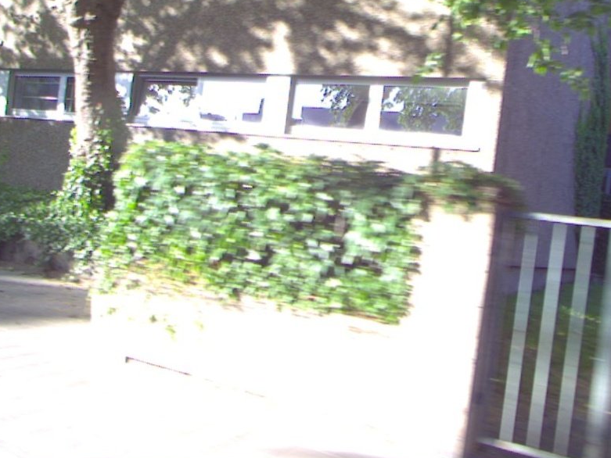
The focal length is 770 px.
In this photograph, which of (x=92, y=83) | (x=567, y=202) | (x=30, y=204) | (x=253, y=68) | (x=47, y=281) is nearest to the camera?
(x=47, y=281)

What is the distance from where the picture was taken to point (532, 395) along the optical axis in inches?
265

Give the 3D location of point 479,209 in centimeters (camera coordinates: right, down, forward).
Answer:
(105, -12, 471)

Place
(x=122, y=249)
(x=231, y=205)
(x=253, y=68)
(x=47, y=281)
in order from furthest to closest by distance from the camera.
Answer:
(x=253, y=68) > (x=47, y=281) > (x=122, y=249) > (x=231, y=205)

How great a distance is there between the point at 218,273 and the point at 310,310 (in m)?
0.82

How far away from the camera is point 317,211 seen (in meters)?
5.54

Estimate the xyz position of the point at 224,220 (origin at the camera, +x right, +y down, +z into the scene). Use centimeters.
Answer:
(-60, -6, 567)

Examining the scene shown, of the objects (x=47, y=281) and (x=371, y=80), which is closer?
(x=47, y=281)

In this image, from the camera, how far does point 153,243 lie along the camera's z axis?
19.7 feet

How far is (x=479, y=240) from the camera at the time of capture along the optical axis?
15.4ft

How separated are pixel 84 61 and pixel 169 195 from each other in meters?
6.87

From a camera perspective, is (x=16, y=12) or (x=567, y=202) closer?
(x=567, y=202)

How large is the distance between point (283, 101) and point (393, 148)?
2.71 meters

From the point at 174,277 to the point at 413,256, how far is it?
1953mm

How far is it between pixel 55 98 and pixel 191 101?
422cm

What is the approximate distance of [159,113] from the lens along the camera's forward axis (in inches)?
753

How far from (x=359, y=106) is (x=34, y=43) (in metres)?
8.40

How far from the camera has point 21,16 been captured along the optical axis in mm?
19766

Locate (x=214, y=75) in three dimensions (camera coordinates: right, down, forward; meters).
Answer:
(-1.99, -3.21, 16.78)

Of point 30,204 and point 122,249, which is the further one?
point 30,204

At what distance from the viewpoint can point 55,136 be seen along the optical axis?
62.1 feet

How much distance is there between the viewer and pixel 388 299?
500 cm

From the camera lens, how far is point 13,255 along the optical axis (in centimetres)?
1140
